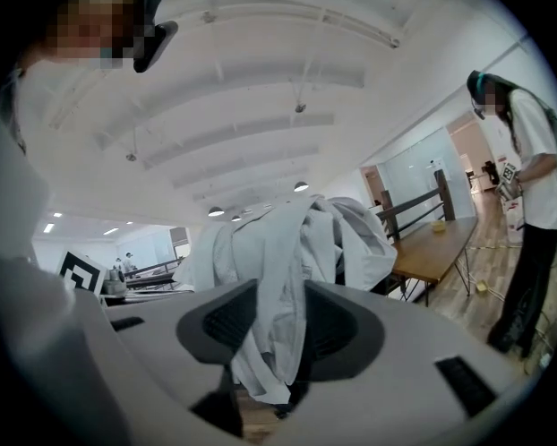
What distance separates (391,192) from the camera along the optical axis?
407.7cm

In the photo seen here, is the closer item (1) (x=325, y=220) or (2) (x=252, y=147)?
(1) (x=325, y=220)

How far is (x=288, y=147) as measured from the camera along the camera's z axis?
409.3cm

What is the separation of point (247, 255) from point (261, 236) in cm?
2.9

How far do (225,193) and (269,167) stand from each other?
2.280m

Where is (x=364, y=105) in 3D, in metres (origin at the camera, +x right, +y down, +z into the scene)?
(1.899, -2.591, 2.076)

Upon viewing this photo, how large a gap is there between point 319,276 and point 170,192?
19.262 feet

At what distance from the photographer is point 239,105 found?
7.106ft

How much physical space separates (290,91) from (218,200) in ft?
17.550

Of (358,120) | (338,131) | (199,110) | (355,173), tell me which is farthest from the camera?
(355,173)

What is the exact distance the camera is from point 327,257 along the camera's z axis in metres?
0.133

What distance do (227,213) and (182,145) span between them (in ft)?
17.022

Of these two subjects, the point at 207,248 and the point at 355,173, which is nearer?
the point at 207,248

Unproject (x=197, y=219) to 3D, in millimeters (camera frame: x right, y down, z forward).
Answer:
(-3987, -129, 6096)

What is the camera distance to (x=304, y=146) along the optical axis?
421.2 cm

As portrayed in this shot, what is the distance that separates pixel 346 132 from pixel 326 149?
125.9 centimetres

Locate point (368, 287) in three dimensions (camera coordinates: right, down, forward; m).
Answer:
(0.114, 0.083, 0.145)

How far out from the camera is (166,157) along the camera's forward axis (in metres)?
2.828

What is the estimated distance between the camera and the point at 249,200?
704.9cm

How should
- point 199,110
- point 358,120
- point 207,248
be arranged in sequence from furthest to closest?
point 358,120 > point 199,110 > point 207,248

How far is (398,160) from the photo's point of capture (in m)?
3.325

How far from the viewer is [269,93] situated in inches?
80.20

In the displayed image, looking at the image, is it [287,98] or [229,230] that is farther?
[287,98]
